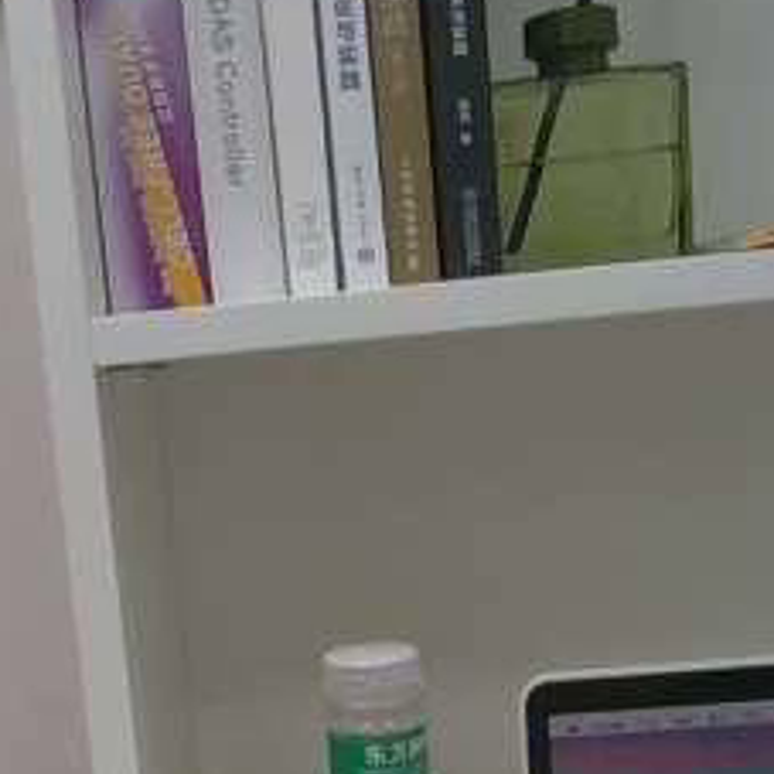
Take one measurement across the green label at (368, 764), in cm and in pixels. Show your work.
True size: about 4.0 cm
Edge pixels: (328, 767), (427, 762)
Size in pixels = sqrt((427 - 328)^2 + (767 - 762)^2) = 99 px
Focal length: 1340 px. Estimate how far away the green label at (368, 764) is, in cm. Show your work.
Distance = focal length * true size / size in pixels = 1340 * 4.0 / 99 = 54.1 cm
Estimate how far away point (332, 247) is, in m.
0.540
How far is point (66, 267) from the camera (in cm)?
49.3
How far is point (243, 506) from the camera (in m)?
0.746
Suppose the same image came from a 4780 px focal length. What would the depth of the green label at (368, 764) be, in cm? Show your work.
Distance = focal length * true size / size in pixels = 4780 * 4.0 / 99 = 193.1 cm
